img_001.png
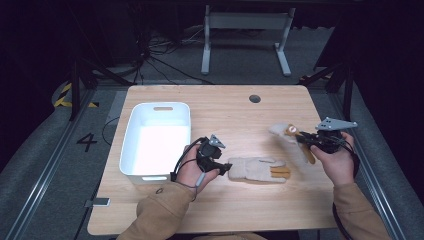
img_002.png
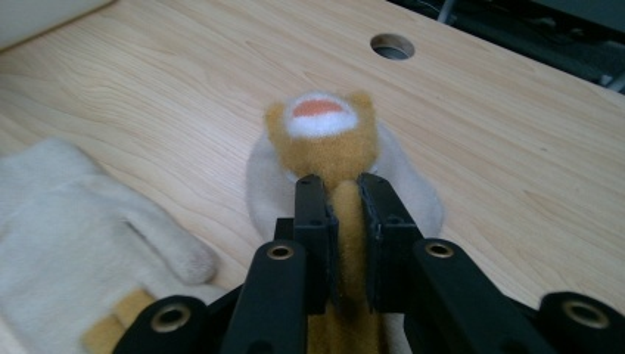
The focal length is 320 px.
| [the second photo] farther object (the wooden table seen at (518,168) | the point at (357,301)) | the wooden table seen at (518,168) |
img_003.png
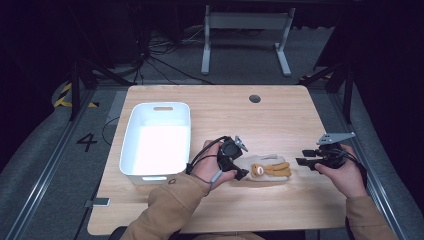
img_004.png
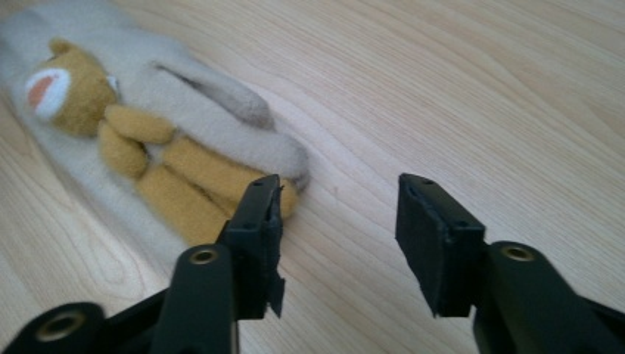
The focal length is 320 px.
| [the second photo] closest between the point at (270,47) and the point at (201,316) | the point at (201,316) |
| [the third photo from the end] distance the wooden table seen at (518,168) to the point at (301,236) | 25.7cm |
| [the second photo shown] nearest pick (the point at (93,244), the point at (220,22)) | the point at (93,244) |
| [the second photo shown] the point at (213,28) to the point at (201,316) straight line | 35.4cm |
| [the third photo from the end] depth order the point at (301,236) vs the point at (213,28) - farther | the point at (213,28) |
